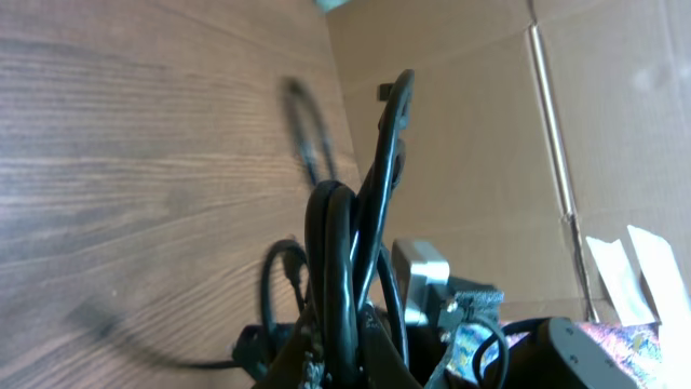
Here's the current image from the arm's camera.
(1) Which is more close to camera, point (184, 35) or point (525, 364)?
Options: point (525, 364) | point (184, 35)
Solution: point (525, 364)
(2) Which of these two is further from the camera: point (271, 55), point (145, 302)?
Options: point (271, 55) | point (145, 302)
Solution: point (271, 55)
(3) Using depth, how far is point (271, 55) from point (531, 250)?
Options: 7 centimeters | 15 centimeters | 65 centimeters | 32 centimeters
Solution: 65 centimeters
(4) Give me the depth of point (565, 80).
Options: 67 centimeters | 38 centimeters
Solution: 67 centimeters
